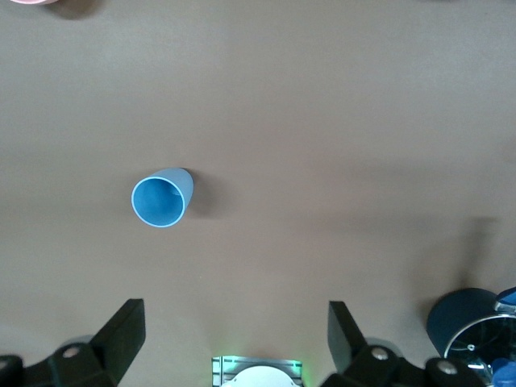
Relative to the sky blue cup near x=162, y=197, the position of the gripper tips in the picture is lower.
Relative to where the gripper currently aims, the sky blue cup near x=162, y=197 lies 14.9 cm to the left and 1.4 cm up.
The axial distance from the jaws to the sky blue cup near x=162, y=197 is 36.2 cm.
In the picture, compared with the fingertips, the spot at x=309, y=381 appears lower.
